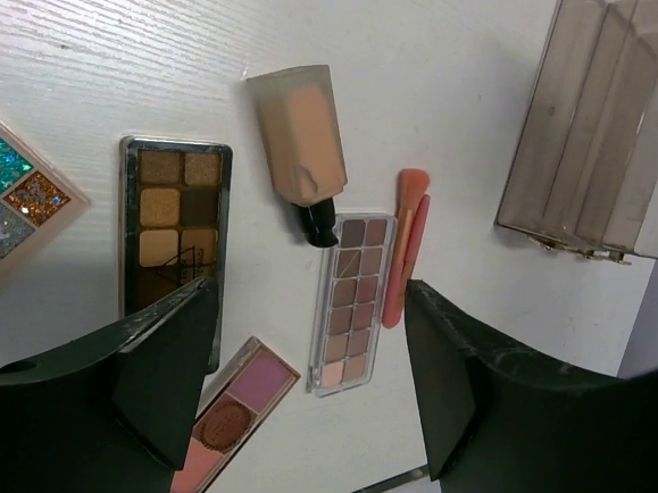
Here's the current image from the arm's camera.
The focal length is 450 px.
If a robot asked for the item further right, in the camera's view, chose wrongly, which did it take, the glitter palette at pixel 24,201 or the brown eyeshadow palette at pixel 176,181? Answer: the glitter palette
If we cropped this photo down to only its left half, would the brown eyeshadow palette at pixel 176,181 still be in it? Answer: yes
